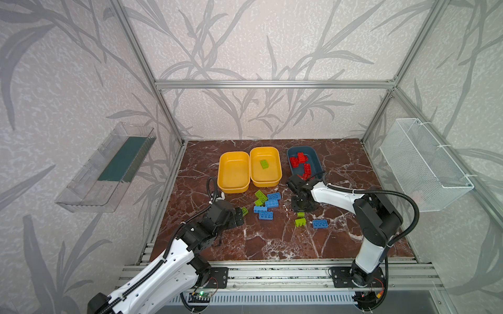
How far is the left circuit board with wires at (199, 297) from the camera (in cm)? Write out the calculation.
Opposite edges: (188, 297), (210, 297)
Real size ≈ 8.0 cm
Apparent size = 210 - 188 = 22 px
Focal length ≈ 190 px
Depth = focal length × real size / apparent size = 190 × 8.0 / 22 = 69.1 cm
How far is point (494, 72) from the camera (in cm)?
57.1
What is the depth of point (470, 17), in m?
0.636
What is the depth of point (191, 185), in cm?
102.7
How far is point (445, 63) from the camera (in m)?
0.722
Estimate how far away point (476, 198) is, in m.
0.589
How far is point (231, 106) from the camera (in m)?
1.087
